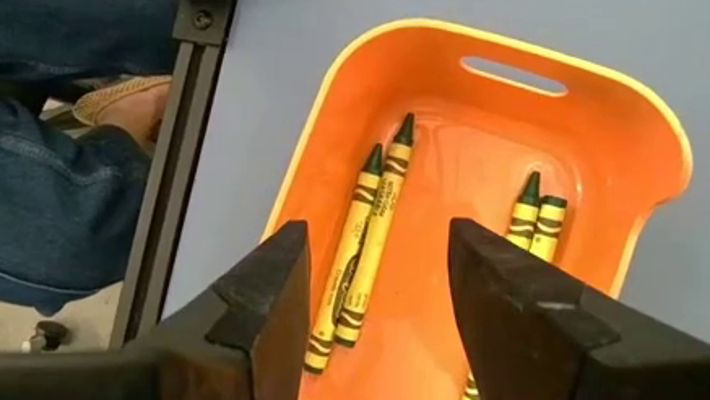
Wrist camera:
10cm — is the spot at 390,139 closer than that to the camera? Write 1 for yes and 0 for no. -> 0
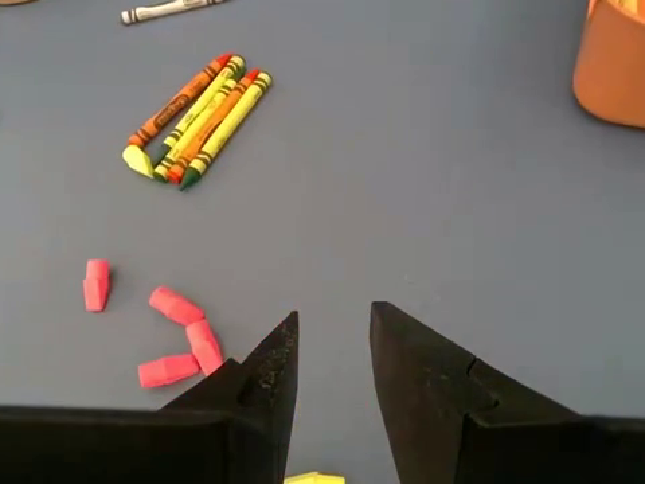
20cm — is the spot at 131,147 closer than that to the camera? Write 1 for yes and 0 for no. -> 0
